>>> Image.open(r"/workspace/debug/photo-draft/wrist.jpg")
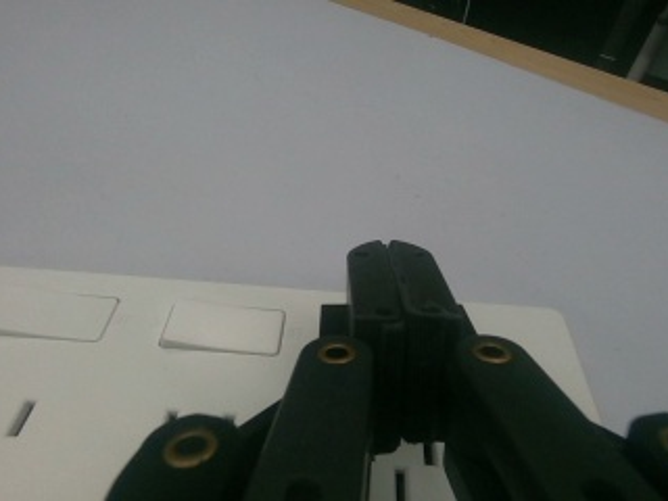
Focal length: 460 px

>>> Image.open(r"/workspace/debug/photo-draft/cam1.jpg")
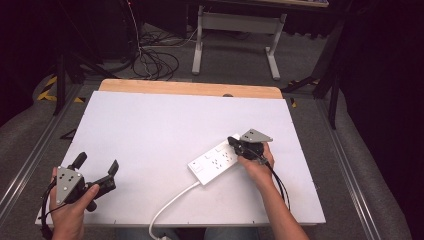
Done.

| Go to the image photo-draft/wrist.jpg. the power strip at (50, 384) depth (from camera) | 4.1 inches |
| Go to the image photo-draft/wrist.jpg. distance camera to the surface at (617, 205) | 7.9 inches |
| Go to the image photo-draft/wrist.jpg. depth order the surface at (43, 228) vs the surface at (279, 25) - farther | the surface at (279, 25) |
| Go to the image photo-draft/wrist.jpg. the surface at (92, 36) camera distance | 11.7 inches |
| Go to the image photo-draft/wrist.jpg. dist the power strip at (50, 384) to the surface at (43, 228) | 3.5 inches |
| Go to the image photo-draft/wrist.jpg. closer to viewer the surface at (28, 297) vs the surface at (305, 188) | the surface at (28, 297) |
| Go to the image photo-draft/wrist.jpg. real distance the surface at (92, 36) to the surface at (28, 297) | 9.8 inches |
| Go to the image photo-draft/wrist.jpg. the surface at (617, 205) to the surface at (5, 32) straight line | 14.7 inches |
